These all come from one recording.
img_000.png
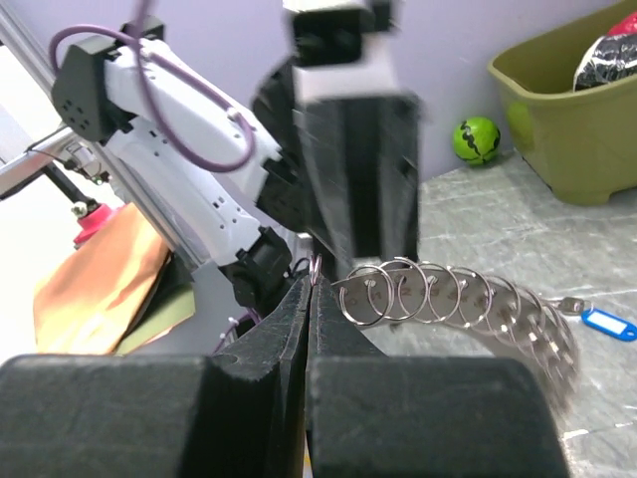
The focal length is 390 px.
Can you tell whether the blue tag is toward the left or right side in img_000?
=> right
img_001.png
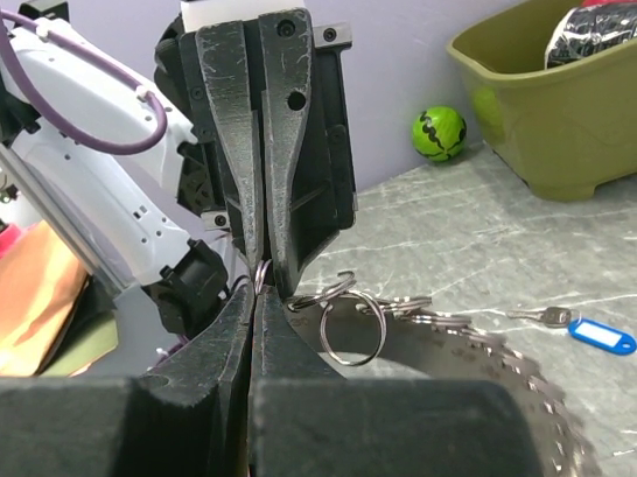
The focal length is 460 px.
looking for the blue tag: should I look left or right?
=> right
